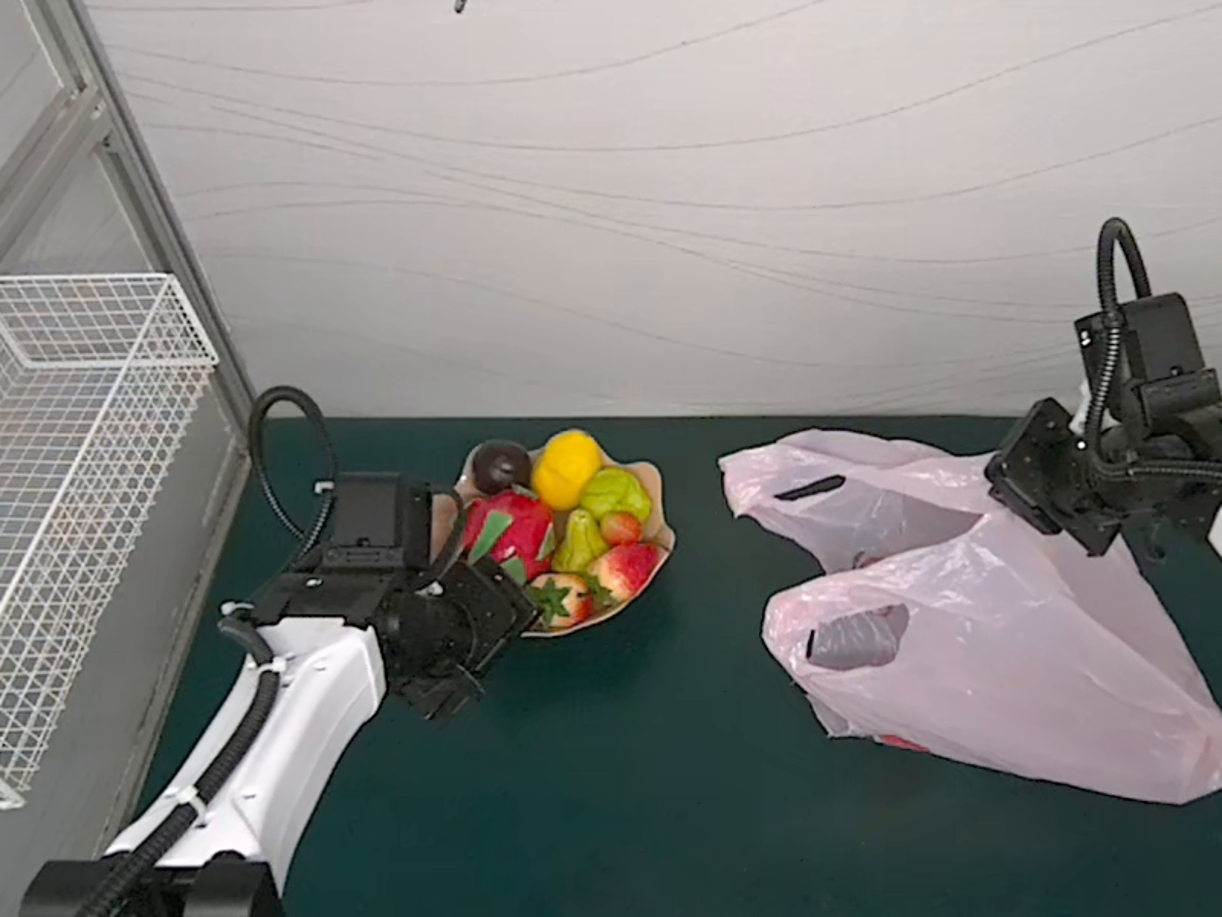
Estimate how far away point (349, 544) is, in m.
0.692
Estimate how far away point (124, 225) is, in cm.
103.8
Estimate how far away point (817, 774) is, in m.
0.965
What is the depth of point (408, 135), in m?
1.004
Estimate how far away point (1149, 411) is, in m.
0.646
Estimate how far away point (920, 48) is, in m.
0.949
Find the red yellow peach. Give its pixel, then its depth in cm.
(633, 561), 103.0 cm
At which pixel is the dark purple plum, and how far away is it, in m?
(500, 466), 1.091 m
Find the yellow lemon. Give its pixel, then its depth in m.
(568, 463), 1.096 m
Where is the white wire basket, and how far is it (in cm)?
(23, 430), 78.9 cm
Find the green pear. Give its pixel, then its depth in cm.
(579, 550), 104.4 cm
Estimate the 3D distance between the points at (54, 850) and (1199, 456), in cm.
91.9
